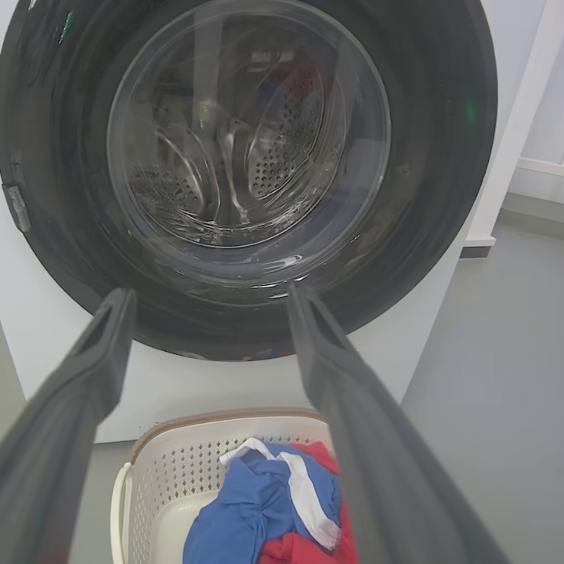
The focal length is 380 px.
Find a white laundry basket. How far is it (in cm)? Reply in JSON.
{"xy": [171, 476], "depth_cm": 53.6}
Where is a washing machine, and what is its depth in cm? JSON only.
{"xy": [219, 151], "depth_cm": 45.1}
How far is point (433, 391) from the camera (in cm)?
77.1
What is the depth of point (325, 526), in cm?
40.8
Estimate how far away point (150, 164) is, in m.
0.43
